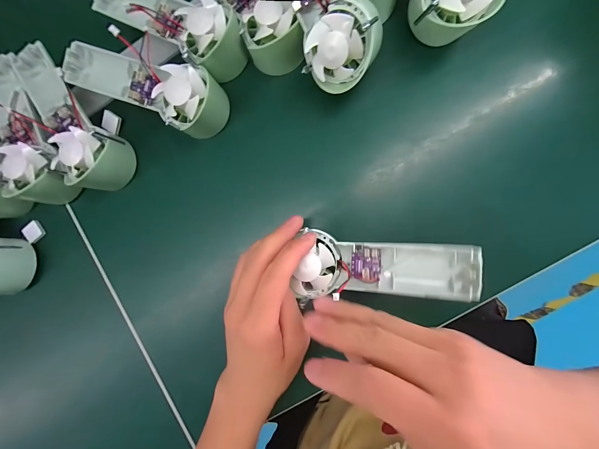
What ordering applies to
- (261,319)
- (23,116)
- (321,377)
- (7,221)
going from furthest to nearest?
1. (7,221)
2. (23,116)
3. (261,319)
4. (321,377)

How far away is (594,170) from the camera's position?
385 mm

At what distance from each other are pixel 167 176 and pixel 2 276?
7.52 inches

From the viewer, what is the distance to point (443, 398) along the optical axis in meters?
0.12

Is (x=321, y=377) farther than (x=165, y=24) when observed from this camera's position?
No

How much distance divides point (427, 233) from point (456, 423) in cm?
51.1

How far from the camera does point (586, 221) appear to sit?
16.39 inches

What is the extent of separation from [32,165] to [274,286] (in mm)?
267

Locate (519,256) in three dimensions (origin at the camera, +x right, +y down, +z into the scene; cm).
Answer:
(43.7, 6.3, 50.6)

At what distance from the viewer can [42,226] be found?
298 millimetres

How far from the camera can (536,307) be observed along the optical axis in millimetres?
899

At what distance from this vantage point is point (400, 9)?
0.829 feet

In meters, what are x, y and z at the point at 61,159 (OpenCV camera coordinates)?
(-0.228, -0.062, 0.244)

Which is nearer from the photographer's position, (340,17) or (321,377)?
(321,377)

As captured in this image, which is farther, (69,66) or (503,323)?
(503,323)

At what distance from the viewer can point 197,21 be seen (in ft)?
0.77

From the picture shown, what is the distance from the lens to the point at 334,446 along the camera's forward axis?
270 mm

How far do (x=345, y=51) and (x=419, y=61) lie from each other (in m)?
0.13

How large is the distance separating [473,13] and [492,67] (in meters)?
0.16

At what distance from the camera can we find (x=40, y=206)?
29.1 cm

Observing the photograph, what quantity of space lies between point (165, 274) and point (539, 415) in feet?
1.22

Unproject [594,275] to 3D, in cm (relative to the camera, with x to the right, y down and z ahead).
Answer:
(101.6, 17.4, 87.5)

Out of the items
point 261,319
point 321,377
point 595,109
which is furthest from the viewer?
point 595,109
